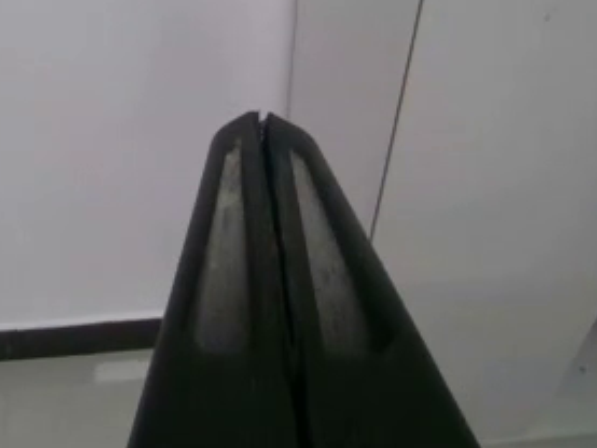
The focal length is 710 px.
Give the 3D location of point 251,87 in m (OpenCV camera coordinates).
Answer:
(-0.044, -0.124, 0.628)

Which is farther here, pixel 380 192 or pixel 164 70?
pixel 164 70

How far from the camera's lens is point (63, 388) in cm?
80.8

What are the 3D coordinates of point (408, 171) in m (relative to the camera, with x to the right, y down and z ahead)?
(0.064, -0.033, 0.431)

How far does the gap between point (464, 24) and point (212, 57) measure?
287mm

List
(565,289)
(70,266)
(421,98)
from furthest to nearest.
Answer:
(70,266) > (565,289) > (421,98)

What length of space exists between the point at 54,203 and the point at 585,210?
464 millimetres

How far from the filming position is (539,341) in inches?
24.59

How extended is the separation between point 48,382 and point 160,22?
46.5cm

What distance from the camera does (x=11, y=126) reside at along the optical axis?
0.598 m

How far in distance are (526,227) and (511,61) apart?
14.8 centimetres

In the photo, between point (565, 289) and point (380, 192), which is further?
point (565, 289)

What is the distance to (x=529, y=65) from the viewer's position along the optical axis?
1.304ft

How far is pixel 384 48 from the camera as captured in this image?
39.6 centimetres

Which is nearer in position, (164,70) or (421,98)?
(421,98)

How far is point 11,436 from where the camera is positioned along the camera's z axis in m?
0.769

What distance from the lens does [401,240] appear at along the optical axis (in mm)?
477

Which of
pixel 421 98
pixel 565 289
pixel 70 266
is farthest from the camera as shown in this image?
pixel 70 266

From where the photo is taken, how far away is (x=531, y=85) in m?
0.409

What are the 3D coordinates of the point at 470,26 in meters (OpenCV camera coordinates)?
(0.087, -0.102, 0.367)

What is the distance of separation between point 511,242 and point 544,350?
0.167 metres

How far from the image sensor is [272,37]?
1.965 feet

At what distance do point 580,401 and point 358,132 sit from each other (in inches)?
18.33
